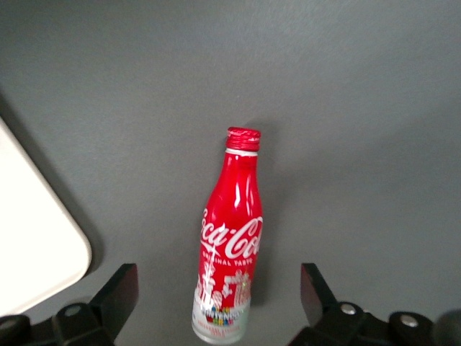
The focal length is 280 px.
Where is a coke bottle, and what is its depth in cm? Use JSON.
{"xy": [233, 214], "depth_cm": 21.3}
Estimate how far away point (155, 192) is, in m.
0.263
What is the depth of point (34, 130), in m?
0.254
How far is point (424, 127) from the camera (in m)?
0.251
